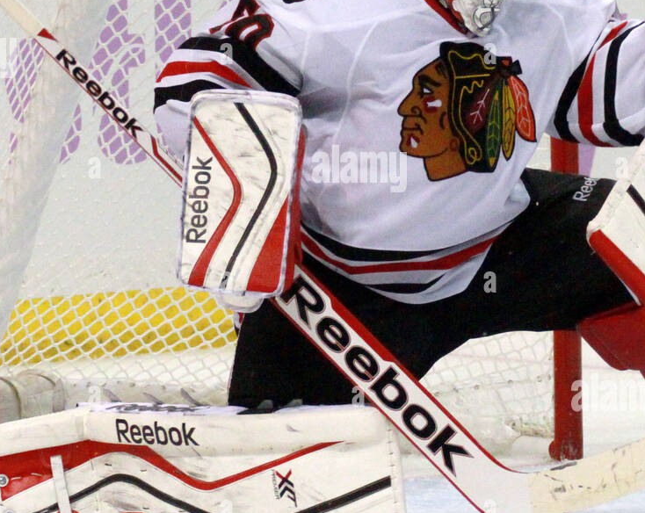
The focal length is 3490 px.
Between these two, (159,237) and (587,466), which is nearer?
(587,466)

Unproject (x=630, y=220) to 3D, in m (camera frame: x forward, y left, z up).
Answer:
(4.45, -0.39, 0.05)

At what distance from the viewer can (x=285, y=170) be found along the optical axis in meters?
4.37

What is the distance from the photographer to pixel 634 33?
188 inches

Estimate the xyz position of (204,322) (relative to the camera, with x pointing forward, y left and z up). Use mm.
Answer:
(7033, 238, -133)

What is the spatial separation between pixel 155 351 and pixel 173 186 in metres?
0.93

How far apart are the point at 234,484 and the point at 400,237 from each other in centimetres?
49

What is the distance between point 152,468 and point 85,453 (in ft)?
0.37

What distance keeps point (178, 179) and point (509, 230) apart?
1.58ft

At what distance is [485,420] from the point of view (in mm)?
6236

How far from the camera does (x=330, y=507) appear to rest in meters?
4.39

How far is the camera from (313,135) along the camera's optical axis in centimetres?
471

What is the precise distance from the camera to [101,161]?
24.0 feet

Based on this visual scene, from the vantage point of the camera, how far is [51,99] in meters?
5.74

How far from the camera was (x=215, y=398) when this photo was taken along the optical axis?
6366mm

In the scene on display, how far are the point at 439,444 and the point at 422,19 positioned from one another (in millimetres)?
583

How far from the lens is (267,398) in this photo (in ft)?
15.5

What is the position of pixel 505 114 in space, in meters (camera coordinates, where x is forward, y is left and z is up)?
(4.76, -0.25, 0.19)

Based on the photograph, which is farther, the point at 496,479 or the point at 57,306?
the point at 57,306

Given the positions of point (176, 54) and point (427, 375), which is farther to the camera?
point (427, 375)

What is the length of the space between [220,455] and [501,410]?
6.19ft
